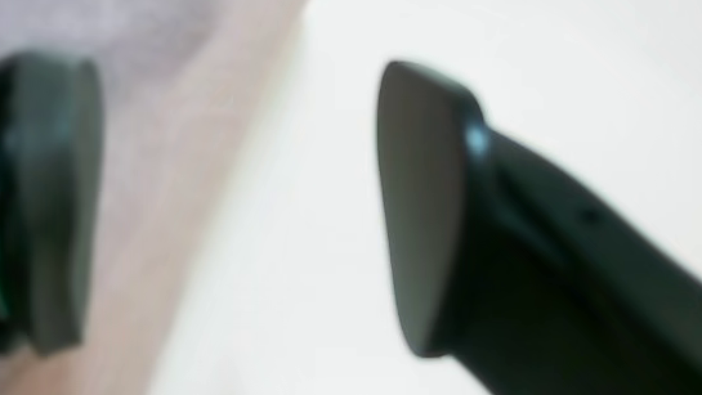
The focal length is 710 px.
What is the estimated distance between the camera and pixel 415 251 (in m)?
0.099

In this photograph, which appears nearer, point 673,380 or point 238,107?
point 673,380

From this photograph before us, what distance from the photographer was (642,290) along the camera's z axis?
0.233 feet

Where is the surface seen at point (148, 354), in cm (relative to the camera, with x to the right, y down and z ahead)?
(-5.6, 4.3, 18.9)

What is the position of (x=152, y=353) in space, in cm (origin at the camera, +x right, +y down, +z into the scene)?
(-5.5, 4.3, 19.0)

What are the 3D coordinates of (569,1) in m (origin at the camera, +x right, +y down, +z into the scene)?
(0.071, -0.065, 0.245)

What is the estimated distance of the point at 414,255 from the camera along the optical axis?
0.324 feet

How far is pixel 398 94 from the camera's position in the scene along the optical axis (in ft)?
0.338

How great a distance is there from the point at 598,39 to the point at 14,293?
219 millimetres

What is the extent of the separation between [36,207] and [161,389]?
131 millimetres

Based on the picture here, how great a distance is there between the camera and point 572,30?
0.808 feet

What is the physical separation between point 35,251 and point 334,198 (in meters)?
0.138

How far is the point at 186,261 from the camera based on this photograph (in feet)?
0.629

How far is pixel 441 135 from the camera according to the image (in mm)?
90

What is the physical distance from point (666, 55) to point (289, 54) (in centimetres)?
14.0

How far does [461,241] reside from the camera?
0.086 m

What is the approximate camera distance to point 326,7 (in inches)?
8.19

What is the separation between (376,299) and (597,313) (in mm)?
153

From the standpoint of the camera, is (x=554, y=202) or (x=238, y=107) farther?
(x=238, y=107)
